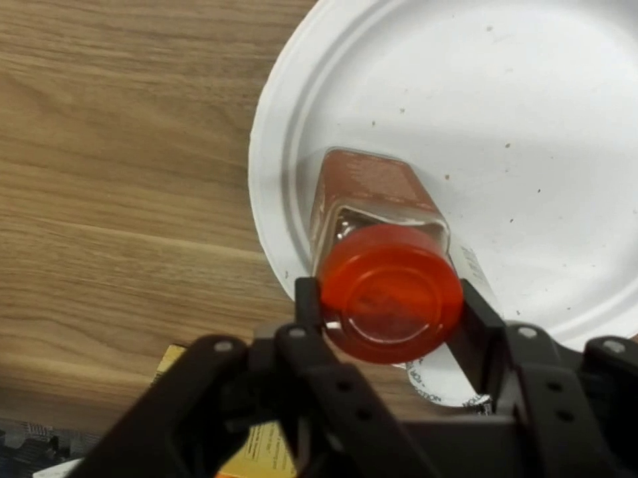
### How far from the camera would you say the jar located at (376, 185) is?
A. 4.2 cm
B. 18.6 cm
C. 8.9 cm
B

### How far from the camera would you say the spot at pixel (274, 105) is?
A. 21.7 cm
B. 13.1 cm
A

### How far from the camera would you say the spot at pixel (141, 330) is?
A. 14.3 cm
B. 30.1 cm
B

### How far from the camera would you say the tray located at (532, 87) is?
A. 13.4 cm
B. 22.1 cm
B

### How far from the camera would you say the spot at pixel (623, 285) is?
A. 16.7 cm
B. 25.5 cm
B

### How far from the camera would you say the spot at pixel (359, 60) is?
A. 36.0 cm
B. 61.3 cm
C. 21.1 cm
C

